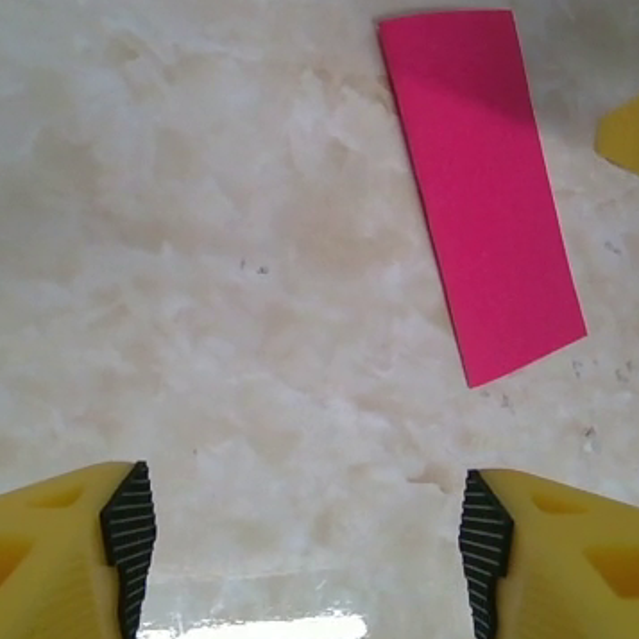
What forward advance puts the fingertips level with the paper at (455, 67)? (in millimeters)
316mm more.
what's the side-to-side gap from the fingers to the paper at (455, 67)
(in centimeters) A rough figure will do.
Close to 8cm right.
